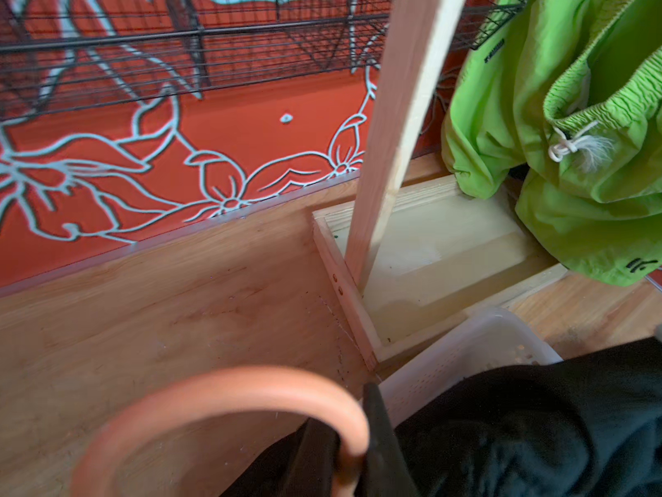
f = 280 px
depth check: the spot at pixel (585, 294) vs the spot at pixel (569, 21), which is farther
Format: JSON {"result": "spot at pixel (585, 294)"}
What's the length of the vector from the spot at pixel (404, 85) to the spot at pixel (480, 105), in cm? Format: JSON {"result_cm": 38.0}
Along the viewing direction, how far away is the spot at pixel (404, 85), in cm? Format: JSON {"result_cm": 18.6}
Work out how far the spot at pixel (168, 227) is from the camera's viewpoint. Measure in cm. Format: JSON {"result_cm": 48.1}
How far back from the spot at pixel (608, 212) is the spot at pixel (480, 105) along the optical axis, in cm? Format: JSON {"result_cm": 9.5}
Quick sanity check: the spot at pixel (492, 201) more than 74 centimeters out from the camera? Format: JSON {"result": false}
